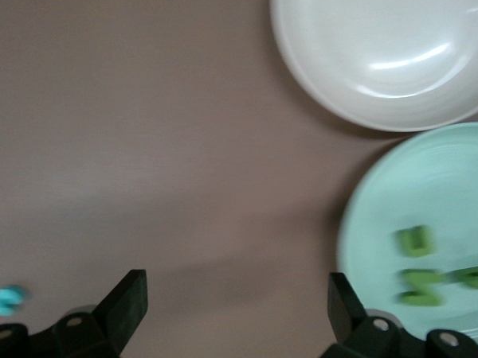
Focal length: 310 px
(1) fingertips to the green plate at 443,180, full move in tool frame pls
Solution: 165 millimetres to the right; 45 millimetres up; 96 millimetres forward
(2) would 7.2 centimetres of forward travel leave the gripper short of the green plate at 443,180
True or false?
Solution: True
